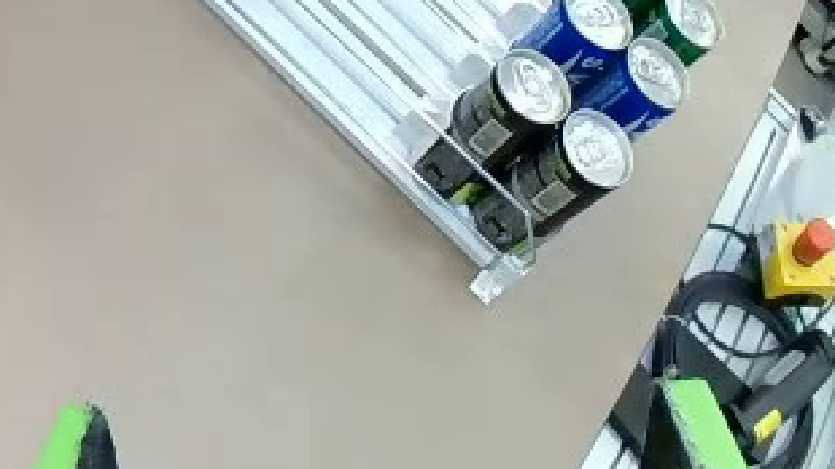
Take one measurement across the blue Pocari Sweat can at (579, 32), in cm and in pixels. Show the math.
True size: about 5.3 cm
Opposite edges: (550, 8), (615, 61)
Apparent size = sqrt((615 - 550)^2 + (61 - 8)^2) = 84 px
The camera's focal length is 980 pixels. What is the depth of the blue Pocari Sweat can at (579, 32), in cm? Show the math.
Depth = focal length * true size / apparent size = 980 * 5.3 / 84 = 61.8 cm
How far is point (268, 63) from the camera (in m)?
0.661
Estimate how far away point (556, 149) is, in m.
0.567
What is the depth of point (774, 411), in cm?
82.1
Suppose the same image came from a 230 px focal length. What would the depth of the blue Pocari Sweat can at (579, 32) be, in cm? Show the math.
Depth = focal length * true size / apparent size = 230 * 5.3 / 84 = 14.5 cm
